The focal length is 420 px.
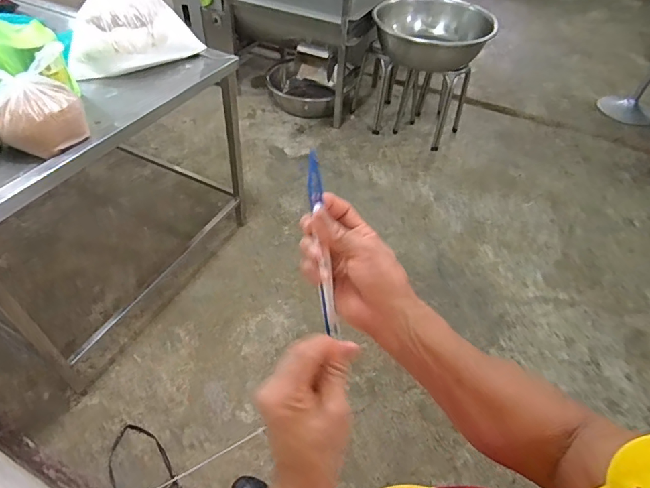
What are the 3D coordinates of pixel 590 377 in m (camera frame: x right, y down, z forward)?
(1.016, 0.513, 1.658)

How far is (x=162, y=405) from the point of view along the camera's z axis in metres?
1.40

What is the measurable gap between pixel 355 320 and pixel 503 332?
5.104 feet

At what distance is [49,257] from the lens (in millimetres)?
1834

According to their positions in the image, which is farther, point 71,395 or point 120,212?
point 120,212

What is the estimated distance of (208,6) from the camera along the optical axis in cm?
244.9

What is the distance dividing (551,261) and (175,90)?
1839 mm

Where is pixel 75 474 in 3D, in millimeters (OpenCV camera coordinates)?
(-759, 700, 1221)

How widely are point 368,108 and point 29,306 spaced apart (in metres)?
2.13

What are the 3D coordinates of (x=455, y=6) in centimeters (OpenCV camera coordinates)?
(72.2, -132.4, 238.8)

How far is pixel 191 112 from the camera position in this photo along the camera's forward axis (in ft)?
8.31

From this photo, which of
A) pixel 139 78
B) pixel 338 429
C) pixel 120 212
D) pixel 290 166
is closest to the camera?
pixel 338 429

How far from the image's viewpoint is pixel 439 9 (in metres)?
2.42

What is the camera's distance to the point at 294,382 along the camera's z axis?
329mm

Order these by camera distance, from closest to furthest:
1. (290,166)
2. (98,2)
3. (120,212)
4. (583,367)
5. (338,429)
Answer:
(338,429) < (98,2) < (583,367) < (120,212) < (290,166)

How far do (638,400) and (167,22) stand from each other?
2122 millimetres

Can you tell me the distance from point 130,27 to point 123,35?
1.17 inches

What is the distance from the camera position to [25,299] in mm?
1689

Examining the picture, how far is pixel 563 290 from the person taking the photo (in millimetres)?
1942

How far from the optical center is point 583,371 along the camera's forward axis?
167.3 cm

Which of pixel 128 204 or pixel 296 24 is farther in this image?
pixel 296 24

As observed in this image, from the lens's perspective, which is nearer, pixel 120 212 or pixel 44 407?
pixel 44 407

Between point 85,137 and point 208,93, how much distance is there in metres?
1.57
